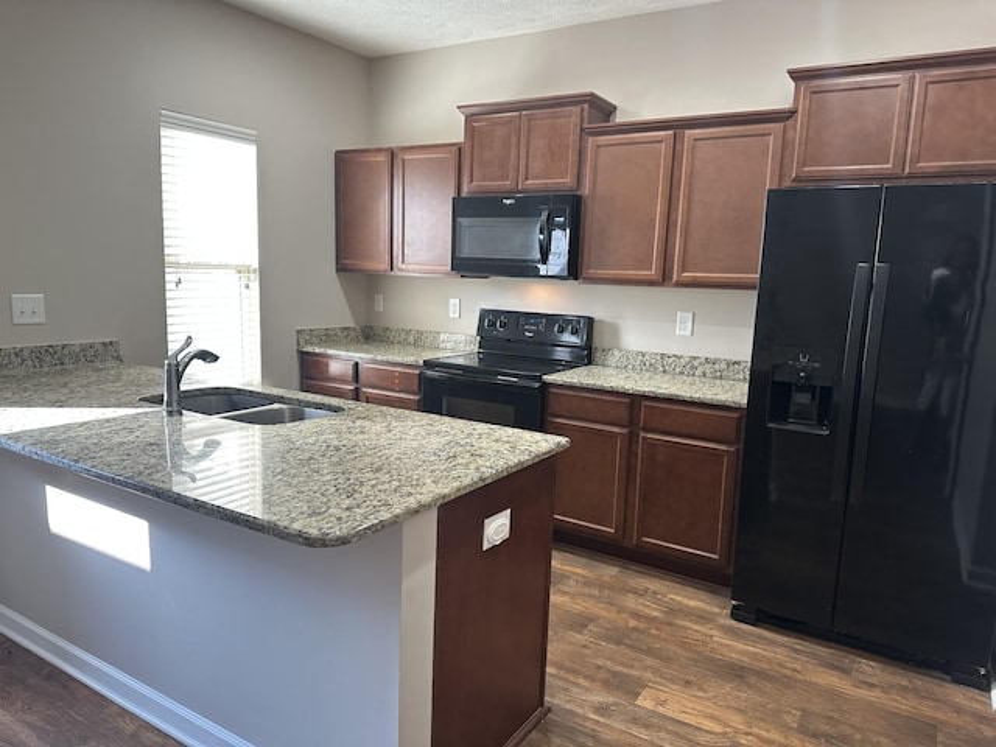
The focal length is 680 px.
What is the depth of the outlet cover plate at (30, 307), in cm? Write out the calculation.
Edge pixels: (11, 309), (45, 309)
Physical span ≈ 14.4 cm
Span in the image = 45 - 11 = 34 px
Distance from the camera = focal length · physical span / span in the image = 680 · 14.4 / 34 = 288.0 cm
